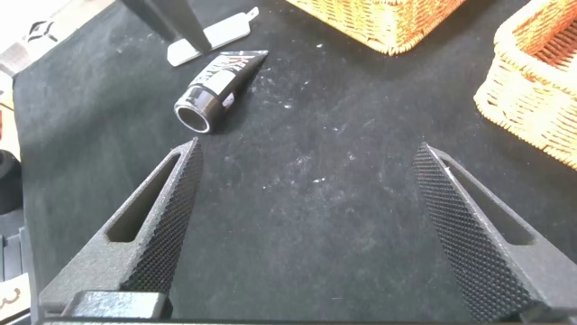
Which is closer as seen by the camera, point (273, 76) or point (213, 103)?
point (213, 103)

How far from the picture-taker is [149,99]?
1.349 ft

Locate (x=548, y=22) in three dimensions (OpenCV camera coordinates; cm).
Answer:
(20.3, -11.1, 22.5)

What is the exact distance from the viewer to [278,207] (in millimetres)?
274

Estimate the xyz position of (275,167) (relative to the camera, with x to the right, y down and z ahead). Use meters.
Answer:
(-0.011, 0.002, 0.294)

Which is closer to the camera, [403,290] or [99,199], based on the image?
[403,290]

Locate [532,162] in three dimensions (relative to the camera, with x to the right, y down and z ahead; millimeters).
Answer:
(187, -2, 221)

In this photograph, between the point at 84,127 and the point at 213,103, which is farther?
the point at 84,127

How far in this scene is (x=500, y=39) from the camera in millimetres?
202

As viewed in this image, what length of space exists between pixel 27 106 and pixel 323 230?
583 millimetres

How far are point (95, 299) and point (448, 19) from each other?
1.224 ft

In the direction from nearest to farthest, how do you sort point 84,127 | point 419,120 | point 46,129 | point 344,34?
point 419,120 → point 344,34 → point 84,127 → point 46,129

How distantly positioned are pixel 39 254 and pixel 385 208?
39.6 centimetres

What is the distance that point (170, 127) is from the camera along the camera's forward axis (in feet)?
1.216

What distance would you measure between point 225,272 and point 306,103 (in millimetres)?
189

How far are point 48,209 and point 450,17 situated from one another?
532 millimetres

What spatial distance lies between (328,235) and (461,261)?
157 mm

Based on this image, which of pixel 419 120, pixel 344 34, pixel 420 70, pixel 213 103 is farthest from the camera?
pixel 344 34

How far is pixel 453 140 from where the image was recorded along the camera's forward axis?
0.816 ft

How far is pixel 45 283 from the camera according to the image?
32.2 cm

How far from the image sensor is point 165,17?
0.777ft

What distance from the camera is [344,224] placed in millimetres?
246

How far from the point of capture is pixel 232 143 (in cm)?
32.7
